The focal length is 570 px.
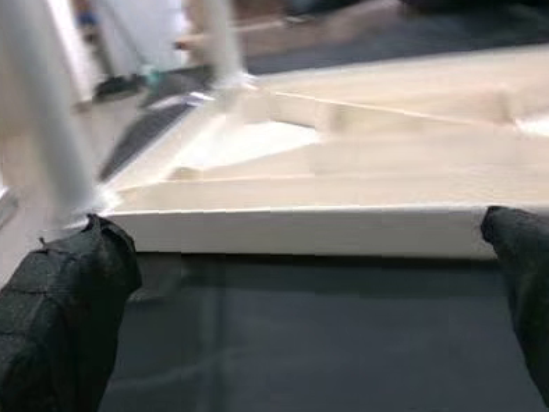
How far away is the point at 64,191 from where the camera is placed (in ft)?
1.382

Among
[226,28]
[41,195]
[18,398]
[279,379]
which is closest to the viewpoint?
[18,398]

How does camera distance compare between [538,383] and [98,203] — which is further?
[98,203]

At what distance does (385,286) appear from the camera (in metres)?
0.333

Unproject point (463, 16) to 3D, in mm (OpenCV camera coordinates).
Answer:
(313, -315, 928)

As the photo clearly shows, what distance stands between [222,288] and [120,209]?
116 millimetres

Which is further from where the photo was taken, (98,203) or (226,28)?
(226,28)

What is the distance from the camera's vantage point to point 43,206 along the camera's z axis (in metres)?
0.425

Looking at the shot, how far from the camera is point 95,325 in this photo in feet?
0.278

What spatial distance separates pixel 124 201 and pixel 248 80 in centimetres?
29.9

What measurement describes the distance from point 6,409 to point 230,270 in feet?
1.046

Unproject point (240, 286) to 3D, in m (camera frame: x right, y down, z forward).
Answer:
(-0.022, 0.051, 0.363)

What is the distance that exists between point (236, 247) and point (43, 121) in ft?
0.530

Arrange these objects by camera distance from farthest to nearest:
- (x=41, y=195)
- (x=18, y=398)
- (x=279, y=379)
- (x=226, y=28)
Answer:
1. (x=226, y=28)
2. (x=41, y=195)
3. (x=279, y=379)
4. (x=18, y=398)

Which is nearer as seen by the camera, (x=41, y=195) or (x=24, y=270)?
(x=24, y=270)

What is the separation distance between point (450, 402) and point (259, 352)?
0.324ft

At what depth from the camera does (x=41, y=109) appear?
0.394 m

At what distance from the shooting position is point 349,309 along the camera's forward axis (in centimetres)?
32.0

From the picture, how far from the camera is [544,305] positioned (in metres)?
0.086

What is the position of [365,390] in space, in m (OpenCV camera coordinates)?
(0.042, 0.086, 0.268)

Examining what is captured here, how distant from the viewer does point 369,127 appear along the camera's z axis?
0.512 meters

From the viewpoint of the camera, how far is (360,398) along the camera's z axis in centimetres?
26.4

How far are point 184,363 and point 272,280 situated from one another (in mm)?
81
